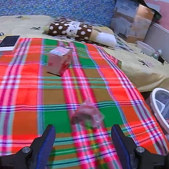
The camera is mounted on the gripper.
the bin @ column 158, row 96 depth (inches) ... 16
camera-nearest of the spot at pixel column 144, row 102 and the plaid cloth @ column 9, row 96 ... plaid cloth @ column 9, row 96
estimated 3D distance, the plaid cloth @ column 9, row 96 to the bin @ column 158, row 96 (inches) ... 19
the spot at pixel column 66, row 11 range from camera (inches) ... 47
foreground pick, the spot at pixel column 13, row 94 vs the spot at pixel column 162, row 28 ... spot at pixel column 13, row 94
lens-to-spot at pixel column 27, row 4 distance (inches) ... 38
